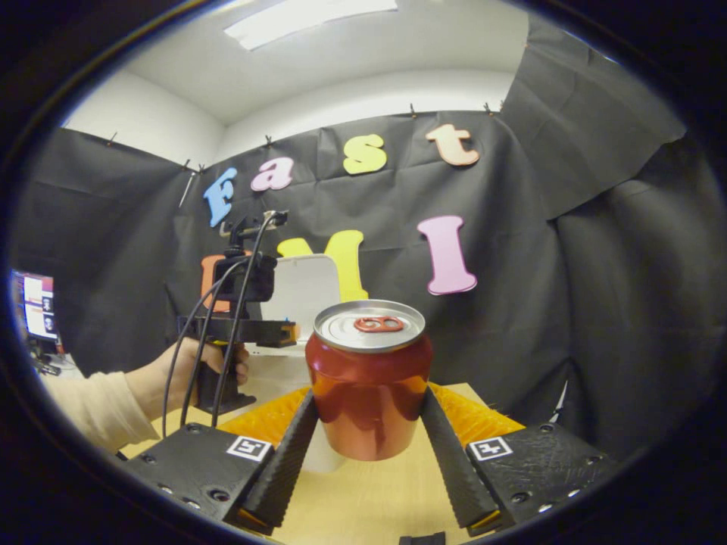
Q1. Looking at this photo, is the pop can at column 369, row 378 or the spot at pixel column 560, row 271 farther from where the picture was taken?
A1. I think the spot at pixel column 560, row 271.

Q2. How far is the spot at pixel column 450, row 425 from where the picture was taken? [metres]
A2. The camera is 0.080 meters from the spot at pixel column 450, row 425.

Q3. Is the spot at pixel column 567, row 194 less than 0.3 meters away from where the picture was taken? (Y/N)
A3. N.

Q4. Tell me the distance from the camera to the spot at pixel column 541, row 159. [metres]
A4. Roughly 0.599 meters.

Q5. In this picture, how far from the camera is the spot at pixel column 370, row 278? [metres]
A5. 0.845 meters from the camera.

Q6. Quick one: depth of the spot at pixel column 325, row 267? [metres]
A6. Its depth is about 0.490 meters.

